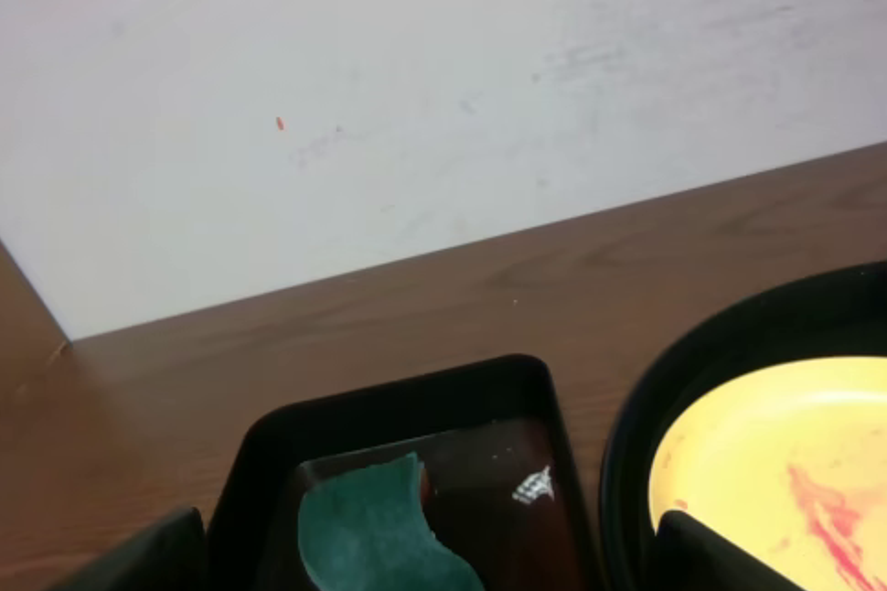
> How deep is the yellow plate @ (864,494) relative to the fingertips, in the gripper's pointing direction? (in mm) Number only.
128
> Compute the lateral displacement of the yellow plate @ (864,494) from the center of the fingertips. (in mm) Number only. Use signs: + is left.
-190
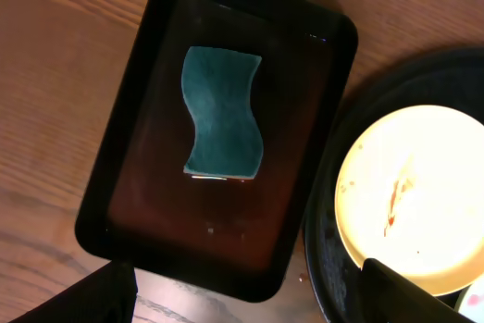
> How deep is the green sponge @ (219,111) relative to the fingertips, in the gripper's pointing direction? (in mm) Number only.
196
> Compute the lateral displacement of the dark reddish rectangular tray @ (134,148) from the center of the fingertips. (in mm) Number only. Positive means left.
+110
